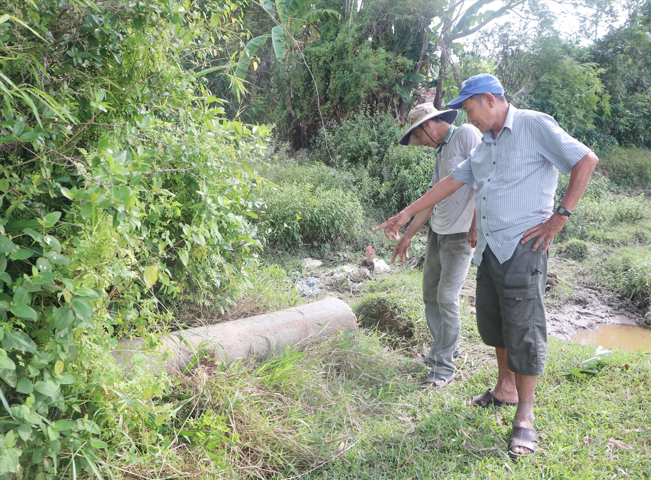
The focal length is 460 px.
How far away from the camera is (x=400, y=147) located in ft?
29.4

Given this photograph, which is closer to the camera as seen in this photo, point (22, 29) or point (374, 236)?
point (22, 29)

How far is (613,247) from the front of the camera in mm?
6820

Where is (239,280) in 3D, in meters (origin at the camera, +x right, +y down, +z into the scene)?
(-0.63, 0.29, 3.34)

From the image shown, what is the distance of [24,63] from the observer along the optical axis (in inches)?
66.6

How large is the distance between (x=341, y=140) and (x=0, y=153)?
8.50 meters

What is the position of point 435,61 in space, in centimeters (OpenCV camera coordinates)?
(247, -402, 1033)

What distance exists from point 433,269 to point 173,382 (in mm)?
2084

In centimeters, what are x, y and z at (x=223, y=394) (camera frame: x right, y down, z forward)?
(-56, 86, 254)

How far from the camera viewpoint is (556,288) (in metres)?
5.46

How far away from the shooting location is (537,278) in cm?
261

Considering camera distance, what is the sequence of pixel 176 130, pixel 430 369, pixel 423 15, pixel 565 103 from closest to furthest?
pixel 176 130 → pixel 430 369 → pixel 423 15 → pixel 565 103

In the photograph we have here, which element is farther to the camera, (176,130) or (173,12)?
(176,130)

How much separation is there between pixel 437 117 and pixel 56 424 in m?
3.10

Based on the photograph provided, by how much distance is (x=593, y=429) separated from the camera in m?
2.68

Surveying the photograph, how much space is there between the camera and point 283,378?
114 inches

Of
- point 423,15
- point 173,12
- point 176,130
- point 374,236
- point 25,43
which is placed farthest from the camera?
point 423,15

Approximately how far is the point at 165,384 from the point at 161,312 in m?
0.62

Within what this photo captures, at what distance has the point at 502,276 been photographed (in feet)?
8.80

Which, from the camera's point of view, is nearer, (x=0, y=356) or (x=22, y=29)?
(x=0, y=356)

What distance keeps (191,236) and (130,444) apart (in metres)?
1.12

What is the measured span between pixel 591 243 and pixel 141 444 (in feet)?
23.0

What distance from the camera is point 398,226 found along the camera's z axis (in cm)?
328
